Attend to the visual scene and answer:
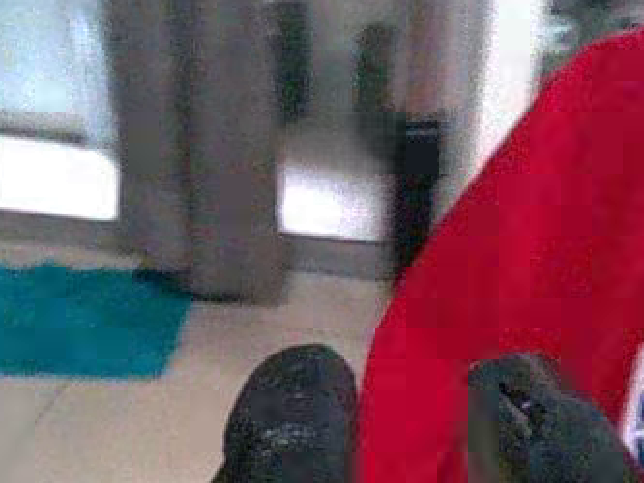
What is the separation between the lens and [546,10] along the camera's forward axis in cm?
85.1

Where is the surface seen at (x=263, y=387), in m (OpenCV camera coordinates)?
(-0.006, 0.016, 0.086)

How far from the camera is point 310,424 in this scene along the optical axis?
0.077 metres

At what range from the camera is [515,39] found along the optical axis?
853 mm

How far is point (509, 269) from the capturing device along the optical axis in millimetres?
303

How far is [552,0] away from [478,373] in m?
0.839

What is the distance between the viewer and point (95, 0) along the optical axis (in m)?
1.404

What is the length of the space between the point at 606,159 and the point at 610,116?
1.4 cm

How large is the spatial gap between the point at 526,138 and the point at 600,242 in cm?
4.6

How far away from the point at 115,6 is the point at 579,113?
1006 mm

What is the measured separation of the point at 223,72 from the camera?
46.26 inches

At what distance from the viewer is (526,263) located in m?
0.300

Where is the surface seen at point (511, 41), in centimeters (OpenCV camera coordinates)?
(20.3, -21.2, 85.4)

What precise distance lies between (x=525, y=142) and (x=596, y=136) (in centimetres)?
2.6

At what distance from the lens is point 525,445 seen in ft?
0.244

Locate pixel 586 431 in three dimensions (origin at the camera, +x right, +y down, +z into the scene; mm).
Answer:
(26, 18, 73)

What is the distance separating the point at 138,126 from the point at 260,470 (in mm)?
1201

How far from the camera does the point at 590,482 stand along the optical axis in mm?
67
